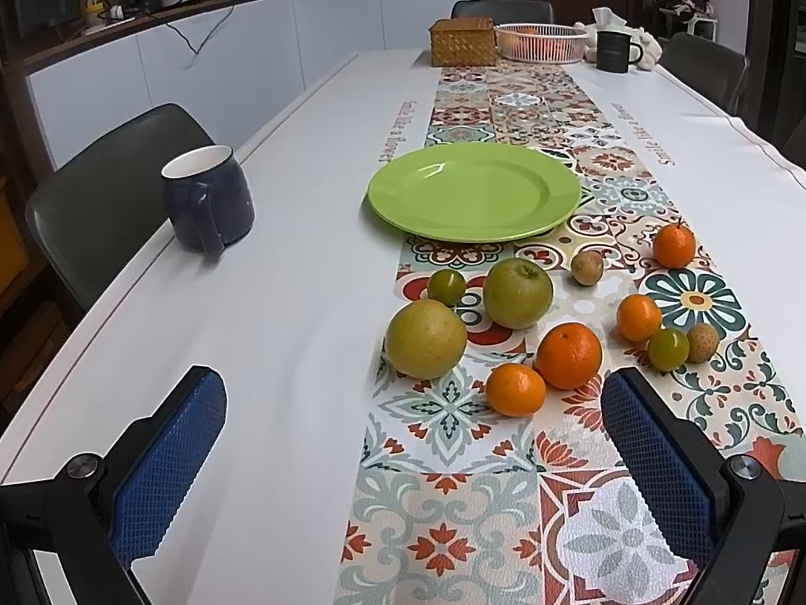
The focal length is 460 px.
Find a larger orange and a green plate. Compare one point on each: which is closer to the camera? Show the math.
Larger orange: at (568, 354), depth ≈ 25.5 cm
Green plate: at (462, 190), depth ≈ 48.8 cm
Depths: 25.5 < 48.8
Answer: larger orange
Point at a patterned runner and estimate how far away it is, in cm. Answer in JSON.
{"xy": [507, 562], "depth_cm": 17.9}
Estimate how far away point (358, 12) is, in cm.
196.9
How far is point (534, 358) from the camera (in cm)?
29.2
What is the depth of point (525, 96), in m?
0.80
